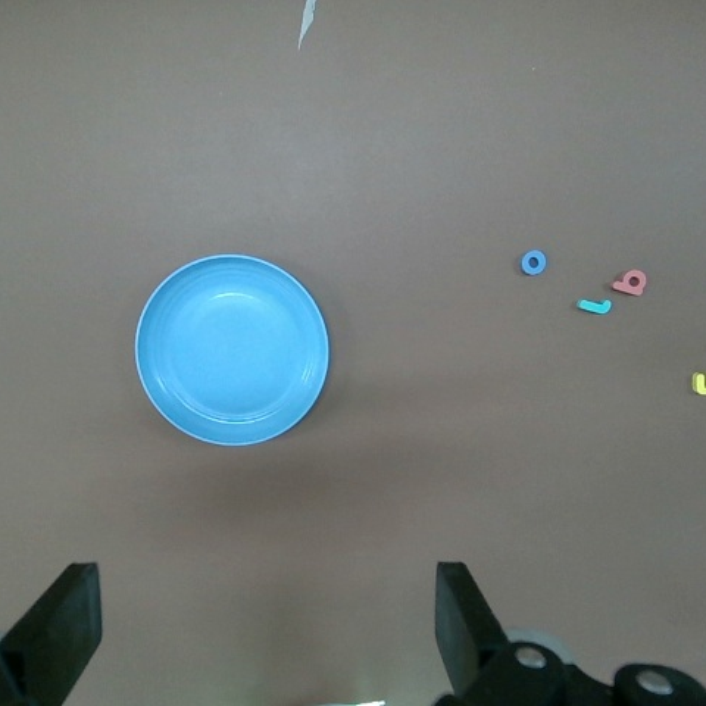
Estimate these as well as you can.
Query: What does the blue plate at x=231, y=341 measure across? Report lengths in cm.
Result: 19.7 cm
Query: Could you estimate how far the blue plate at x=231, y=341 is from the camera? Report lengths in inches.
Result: 23.5 in
